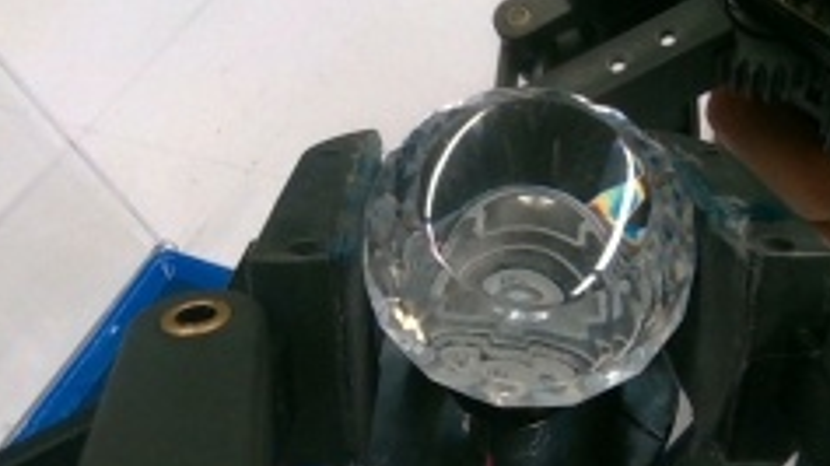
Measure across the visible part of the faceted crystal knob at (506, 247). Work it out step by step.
Actual size ≈ 3.7 cm
Edge pixels: (365, 247), (691, 247)
Apparent size = 691 - 365 = 326 px
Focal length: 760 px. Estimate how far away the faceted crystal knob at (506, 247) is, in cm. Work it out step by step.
Distance from the camera = focal length · actual size / apparent size = 760 · 3.7 / 326 = 8.6 cm
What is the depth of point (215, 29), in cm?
34.3
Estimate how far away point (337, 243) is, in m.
0.080
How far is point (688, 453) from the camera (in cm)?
11.2
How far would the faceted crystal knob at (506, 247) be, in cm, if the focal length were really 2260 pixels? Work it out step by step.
Distance from the camera = focal length · actual size / apparent size = 2260 · 3.7 / 326 = 25.7 cm
